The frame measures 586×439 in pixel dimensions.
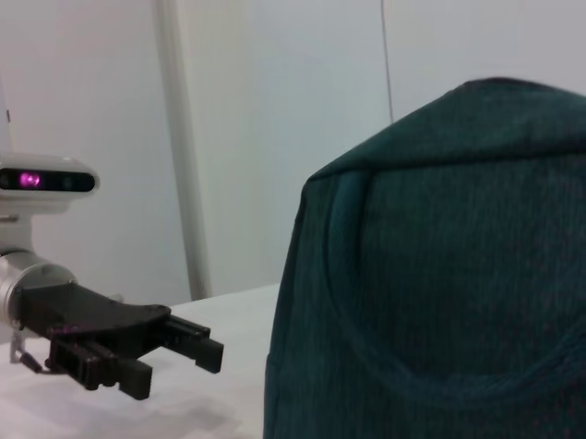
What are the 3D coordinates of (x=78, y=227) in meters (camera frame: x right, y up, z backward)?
(-0.533, -0.020, -1.406)

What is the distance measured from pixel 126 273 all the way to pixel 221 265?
30.5 cm

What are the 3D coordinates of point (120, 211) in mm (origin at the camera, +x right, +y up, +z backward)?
(-436, 20, -1423)

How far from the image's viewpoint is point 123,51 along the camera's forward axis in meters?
1.339

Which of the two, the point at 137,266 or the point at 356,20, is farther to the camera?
the point at 137,266

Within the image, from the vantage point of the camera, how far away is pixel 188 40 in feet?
4.070

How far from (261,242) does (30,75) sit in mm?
687

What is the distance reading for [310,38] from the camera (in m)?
0.870

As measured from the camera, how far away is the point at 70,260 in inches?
55.84

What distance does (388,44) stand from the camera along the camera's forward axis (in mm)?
737

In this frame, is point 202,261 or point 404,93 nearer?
point 404,93

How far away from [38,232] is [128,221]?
211 millimetres

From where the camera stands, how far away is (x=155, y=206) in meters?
1.441

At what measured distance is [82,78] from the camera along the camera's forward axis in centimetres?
133.1

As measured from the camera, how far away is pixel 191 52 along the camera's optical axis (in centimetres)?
124.1

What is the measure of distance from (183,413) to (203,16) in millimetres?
905

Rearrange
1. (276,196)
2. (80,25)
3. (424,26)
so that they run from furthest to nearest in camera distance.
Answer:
(80,25) > (276,196) > (424,26)

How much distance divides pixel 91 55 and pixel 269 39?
56.6cm

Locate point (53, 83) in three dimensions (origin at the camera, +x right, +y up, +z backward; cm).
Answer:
(-55.6, 31.7, -132.0)

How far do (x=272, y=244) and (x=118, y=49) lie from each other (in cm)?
64.2

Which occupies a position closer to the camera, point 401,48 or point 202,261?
point 401,48

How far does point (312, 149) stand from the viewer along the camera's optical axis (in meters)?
0.913

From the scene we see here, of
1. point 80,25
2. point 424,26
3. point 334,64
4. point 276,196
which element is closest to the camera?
point 424,26
